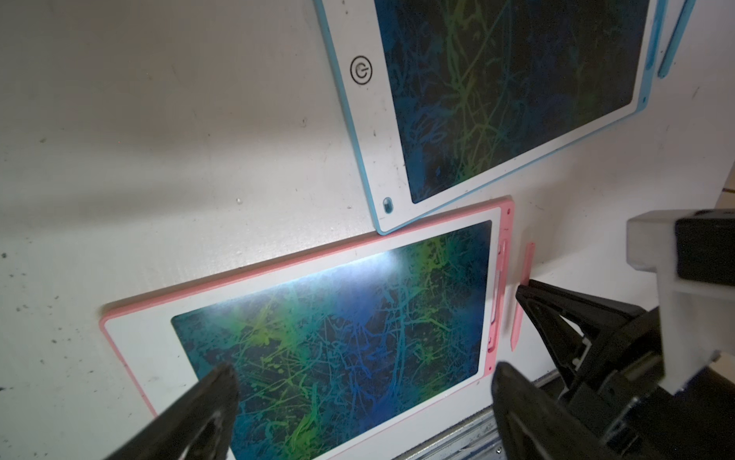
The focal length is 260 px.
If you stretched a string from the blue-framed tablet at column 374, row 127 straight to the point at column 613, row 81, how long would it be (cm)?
Somewhere around 22.9 centimetres.
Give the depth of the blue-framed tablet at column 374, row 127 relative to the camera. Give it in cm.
Close to 16.1 centimetres.
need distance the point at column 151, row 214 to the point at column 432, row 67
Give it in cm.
Looks like 17.6 centimetres.
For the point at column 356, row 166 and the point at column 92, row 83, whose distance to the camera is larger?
The point at column 356, row 166.
